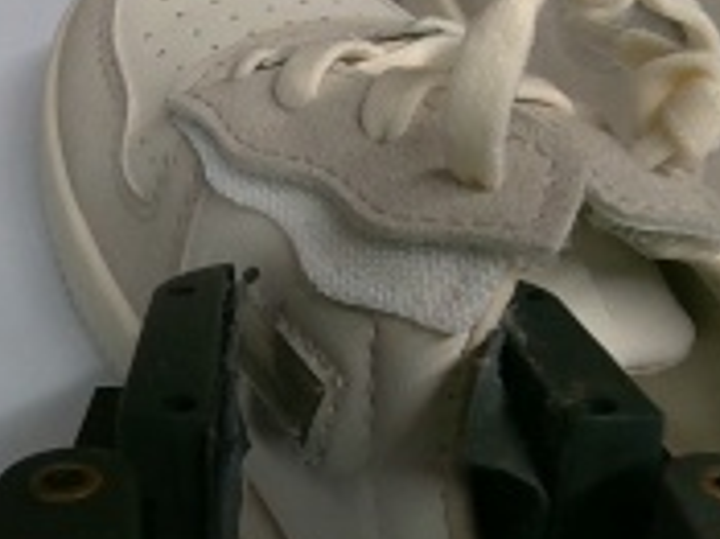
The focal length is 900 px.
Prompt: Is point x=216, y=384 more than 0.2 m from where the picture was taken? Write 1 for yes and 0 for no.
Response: 0

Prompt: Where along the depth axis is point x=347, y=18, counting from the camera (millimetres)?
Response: Looks like 154 mm.

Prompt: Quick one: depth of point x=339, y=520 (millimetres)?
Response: Maybe 93 mm.

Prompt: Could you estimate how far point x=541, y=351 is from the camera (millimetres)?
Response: Its depth is about 86 mm.

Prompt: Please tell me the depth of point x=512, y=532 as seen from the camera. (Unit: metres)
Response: About 0.082 m.

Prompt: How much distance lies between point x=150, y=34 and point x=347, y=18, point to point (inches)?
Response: Somewhere around 1.3 in.

